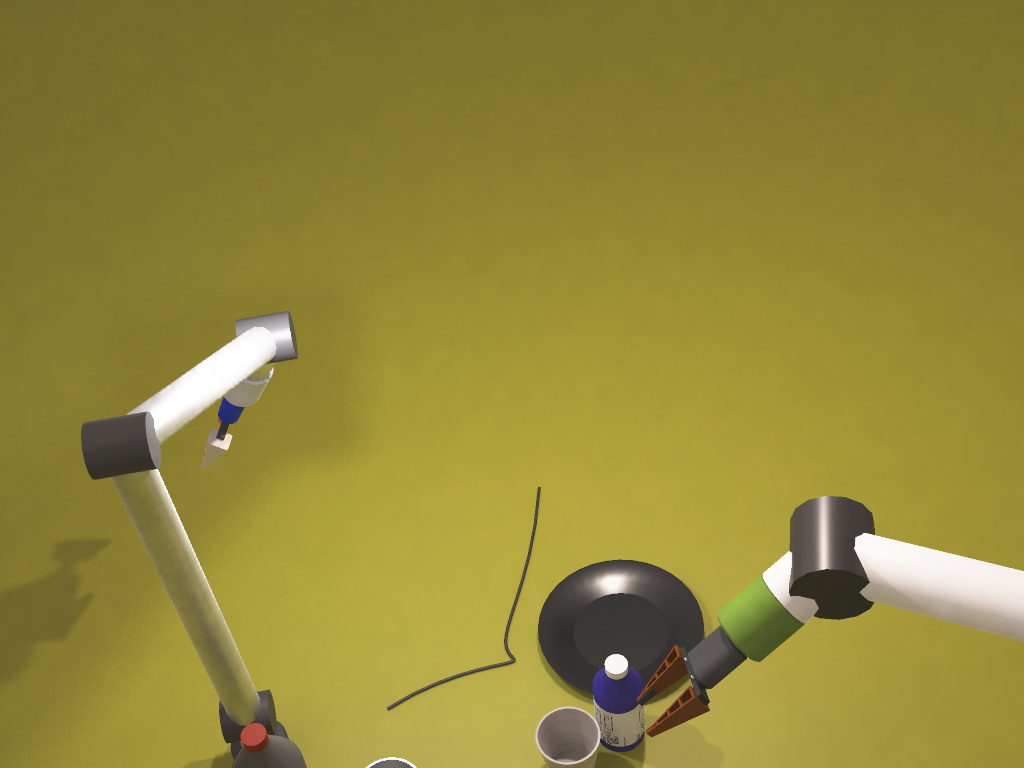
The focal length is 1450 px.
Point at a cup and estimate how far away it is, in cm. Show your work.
Pixel: (568, 738)
Endpoints: (535, 737), (599, 737)
Size in pixels = 599 − 535 = 64 px
Physical size ≈ 8.6 cm
Distance = focal length × physical size ÷ size in pixels = 1450 × 8.6 ÷ 64 = 194.8 cm
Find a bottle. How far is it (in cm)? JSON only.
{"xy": [618, 705], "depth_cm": 189.1}
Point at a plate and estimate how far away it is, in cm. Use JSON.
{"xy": [617, 620], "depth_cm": 211.8}
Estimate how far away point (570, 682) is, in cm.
203.6
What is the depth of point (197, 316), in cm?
266.6
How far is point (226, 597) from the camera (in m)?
2.21
